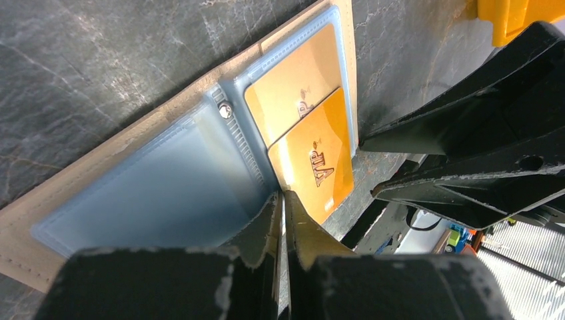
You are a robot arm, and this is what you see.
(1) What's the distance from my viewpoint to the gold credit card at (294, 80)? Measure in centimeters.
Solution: 12.2 cm
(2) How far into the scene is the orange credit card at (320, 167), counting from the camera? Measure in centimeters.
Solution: 16.1 cm
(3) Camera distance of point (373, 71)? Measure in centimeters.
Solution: 18.8 cm
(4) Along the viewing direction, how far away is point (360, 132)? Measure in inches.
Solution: 8.0 in
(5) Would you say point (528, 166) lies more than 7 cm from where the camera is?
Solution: yes
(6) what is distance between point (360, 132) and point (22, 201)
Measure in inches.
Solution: 7.0 in
